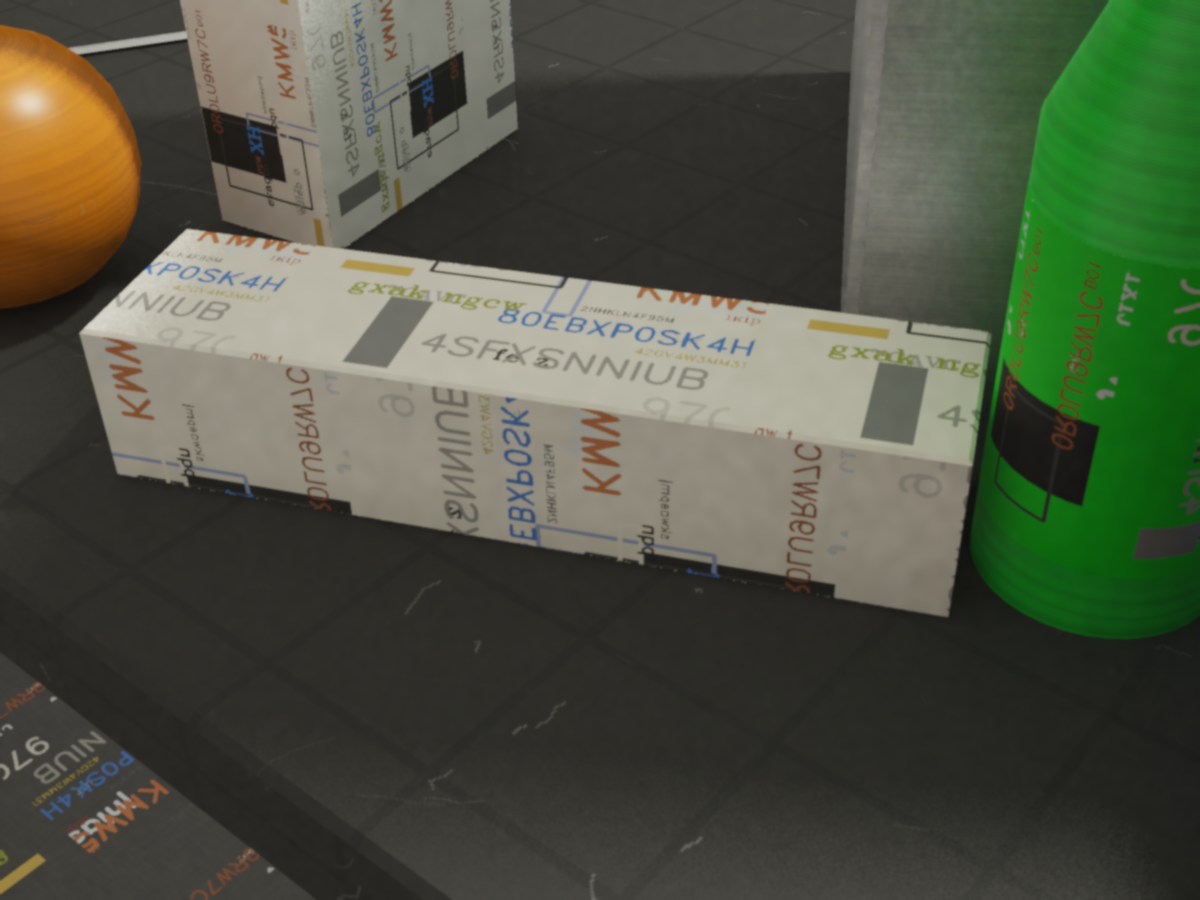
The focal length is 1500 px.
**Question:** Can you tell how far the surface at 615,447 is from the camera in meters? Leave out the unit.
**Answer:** 0.283

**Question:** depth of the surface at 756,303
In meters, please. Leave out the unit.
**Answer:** 0.306

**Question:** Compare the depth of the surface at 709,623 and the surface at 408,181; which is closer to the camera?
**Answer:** surface at 709,623

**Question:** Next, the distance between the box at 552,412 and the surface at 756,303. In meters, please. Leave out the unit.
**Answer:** 0.053

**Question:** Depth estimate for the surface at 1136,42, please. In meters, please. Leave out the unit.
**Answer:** 0.227

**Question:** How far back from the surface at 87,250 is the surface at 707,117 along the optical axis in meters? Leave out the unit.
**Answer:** 0.102

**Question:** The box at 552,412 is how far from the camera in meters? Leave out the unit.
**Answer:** 0.282

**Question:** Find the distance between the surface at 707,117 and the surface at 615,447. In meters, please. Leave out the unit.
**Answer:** 0.214

